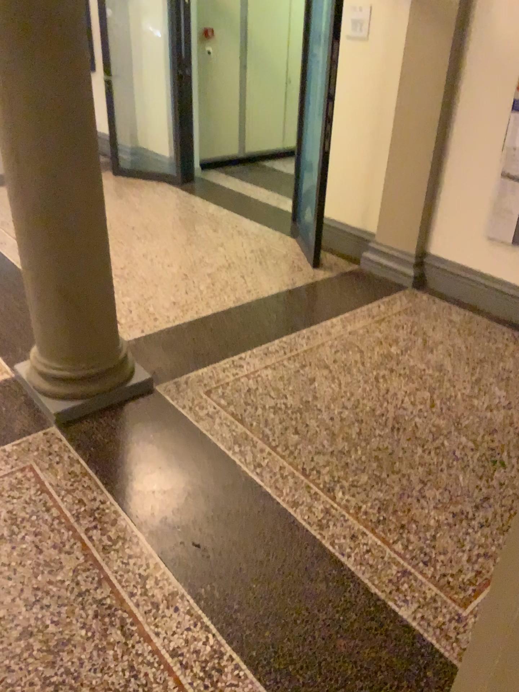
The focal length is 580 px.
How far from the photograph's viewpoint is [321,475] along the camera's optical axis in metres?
2.50

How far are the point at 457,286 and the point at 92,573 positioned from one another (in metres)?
3.09

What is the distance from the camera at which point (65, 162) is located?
2365 mm

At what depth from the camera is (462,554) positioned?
2154 mm

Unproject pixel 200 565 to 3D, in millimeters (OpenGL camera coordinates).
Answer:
(-210, -815, -2082)

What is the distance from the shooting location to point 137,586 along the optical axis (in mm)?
1995

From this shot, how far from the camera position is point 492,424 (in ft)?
9.27

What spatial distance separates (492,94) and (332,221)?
168 cm

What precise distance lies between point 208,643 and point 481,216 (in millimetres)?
3120

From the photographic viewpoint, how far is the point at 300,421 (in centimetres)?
282

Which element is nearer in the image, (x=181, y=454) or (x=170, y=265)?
(x=181, y=454)

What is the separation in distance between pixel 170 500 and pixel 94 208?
130cm

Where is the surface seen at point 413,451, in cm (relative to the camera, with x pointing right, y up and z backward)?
(71, -52, -264)

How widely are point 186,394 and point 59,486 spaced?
0.82 m

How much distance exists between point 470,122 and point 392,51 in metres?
0.76

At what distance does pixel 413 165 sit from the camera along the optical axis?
13.3 ft

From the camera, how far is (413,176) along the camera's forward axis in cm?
407

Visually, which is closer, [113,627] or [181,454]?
[113,627]

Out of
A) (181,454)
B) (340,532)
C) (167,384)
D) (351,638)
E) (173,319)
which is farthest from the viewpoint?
(173,319)

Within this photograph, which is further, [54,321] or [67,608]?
[54,321]

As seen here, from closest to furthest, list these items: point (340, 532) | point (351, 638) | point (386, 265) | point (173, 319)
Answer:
1. point (351, 638)
2. point (340, 532)
3. point (173, 319)
4. point (386, 265)

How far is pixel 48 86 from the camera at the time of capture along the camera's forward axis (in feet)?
7.23

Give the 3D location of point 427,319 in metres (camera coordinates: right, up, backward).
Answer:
(1.13, 0.13, -3.86)
